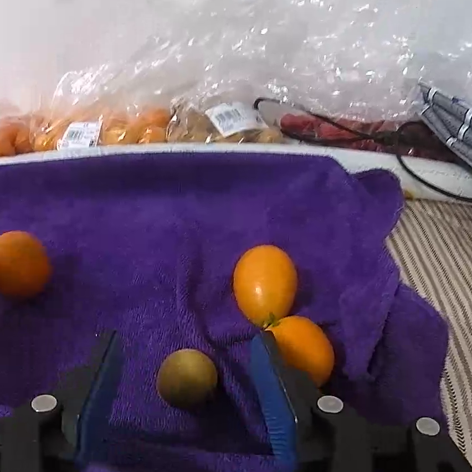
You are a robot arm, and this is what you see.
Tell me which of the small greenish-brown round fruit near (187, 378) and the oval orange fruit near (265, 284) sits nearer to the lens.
small greenish-brown round fruit
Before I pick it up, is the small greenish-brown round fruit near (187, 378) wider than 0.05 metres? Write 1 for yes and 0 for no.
0
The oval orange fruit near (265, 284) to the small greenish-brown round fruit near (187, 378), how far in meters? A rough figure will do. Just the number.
0.06
